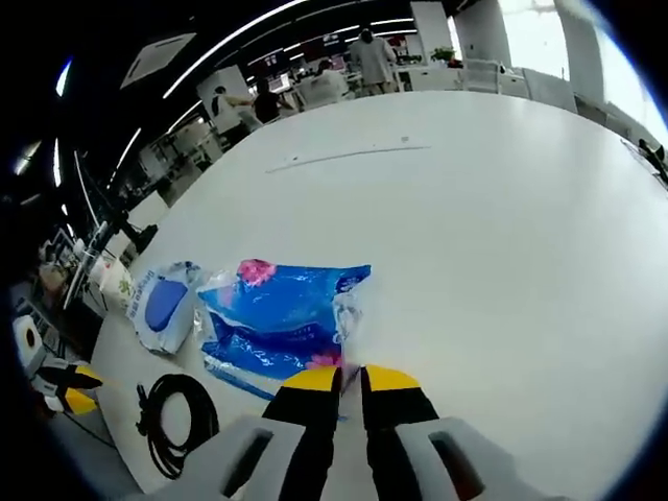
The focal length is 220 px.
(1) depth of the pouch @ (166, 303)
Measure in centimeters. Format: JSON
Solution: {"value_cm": 20.6}
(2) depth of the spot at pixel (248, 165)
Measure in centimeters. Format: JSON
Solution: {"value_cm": 46.5}
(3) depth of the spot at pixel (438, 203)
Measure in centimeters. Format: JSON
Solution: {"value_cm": 19.8}
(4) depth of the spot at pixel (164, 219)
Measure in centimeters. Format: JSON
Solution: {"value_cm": 49.1}
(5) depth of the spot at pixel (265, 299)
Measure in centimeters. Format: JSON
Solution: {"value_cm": 17.5}
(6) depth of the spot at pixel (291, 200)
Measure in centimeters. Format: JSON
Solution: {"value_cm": 27.5}
